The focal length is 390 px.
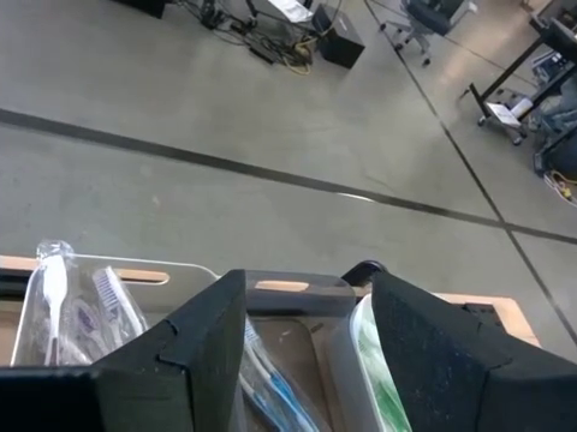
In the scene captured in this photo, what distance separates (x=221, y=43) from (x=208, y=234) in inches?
59.96

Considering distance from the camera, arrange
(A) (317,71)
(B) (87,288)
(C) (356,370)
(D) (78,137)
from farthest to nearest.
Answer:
(A) (317,71), (D) (78,137), (C) (356,370), (B) (87,288)

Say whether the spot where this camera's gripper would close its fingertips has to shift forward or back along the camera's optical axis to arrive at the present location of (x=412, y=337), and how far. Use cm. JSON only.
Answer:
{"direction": "back", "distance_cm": 2.7}

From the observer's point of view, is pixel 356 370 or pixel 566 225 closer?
pixel 356 370

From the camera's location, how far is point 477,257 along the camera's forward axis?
230.8cm

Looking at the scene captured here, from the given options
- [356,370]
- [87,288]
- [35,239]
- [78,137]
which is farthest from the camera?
[78,137]

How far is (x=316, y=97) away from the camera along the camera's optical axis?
260.1 cm

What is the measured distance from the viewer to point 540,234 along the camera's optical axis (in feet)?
9.47

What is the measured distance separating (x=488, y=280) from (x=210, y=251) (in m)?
1.62

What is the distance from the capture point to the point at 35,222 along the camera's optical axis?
1214mm

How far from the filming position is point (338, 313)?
1.340 feet

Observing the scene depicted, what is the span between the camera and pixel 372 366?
1.312 feet

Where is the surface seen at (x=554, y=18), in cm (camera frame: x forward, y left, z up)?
(315.8, -211.8, 157.4)

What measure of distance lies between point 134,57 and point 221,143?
0.68m

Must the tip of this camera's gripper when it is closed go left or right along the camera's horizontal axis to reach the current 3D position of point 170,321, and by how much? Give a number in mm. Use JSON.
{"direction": "left", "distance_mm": 29}

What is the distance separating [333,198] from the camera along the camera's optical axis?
2.02m

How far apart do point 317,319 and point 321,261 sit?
4.231 feet

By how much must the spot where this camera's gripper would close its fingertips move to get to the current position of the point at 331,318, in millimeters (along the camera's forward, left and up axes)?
(304, -39, -89)

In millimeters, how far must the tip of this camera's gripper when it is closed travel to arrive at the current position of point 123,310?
231

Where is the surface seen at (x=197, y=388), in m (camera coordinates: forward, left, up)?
(0.063, 0.015, -0.028)

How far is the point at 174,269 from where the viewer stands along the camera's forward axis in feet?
1.03

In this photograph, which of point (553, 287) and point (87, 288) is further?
point (553, 287)

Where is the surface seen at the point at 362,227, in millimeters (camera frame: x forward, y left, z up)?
(1982, -371, -58)

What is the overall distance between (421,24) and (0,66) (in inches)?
146.00

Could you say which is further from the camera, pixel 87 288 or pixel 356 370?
pixel 356 370

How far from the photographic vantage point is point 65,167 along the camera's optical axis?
4.582 feet

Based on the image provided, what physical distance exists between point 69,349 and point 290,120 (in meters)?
2.12
